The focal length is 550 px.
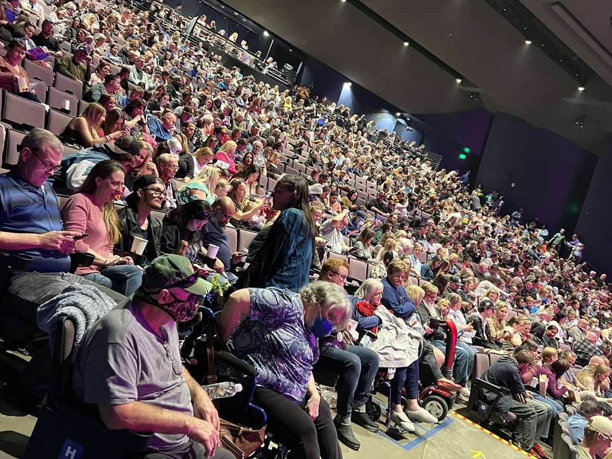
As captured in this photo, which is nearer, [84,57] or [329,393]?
[329,393]

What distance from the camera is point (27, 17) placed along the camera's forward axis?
7.80 m

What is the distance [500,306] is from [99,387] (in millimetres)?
8302

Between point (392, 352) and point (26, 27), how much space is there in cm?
635

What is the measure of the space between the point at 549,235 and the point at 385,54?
11.0 m

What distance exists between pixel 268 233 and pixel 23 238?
131cm

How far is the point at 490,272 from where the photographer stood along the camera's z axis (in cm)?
1422

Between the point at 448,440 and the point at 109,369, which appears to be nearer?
the point at 109,369

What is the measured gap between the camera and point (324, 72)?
1041 inches

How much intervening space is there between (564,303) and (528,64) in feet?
35.3

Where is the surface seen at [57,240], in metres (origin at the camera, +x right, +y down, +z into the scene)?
(-1.13, 0.05, 2.45)

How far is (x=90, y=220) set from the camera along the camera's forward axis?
299cm

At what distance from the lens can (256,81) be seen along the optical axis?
22457mm

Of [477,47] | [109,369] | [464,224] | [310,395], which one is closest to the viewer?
[109,369]

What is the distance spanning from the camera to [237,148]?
8.89 metres

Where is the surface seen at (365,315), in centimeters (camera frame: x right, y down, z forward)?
(47, 68, 444)

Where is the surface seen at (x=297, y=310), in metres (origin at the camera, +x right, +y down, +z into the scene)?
(-0.05, 0.40, 2.72)

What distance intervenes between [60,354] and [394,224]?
11.1m

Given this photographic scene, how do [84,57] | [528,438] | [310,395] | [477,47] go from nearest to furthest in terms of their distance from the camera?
[310,395] → [528,438] → [84,57] → [477,47]

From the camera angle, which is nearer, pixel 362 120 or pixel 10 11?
pixel 10 11

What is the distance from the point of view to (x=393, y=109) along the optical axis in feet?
94.1

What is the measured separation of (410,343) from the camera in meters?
4.65

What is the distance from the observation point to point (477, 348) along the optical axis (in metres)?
6.81
